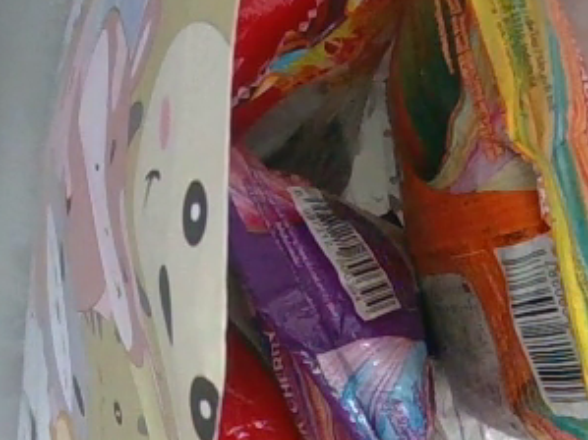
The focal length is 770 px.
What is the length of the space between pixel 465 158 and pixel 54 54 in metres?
0.21

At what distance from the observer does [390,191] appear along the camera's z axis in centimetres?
20.2

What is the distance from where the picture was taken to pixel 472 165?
0.16 metres

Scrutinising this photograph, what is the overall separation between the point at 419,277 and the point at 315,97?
0.168 ft

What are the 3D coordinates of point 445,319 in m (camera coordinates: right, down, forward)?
(0.036, 0.024, 0.191)

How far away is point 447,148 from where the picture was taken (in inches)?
6.67

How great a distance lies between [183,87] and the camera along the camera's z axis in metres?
0.09

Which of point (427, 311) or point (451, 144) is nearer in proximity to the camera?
point (451, 144)

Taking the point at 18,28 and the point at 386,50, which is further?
the point at 18,28

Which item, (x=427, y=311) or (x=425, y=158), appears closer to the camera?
(x=425, y=158)

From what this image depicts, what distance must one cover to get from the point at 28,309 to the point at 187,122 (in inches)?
9.88

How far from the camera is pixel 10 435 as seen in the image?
309mm

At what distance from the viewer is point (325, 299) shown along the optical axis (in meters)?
0.17

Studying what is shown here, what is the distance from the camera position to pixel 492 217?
16.2cm

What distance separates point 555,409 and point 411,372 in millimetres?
30

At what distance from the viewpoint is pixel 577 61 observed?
152 millimetres

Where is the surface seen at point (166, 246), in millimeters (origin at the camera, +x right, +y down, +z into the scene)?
(-14, 3, 85)
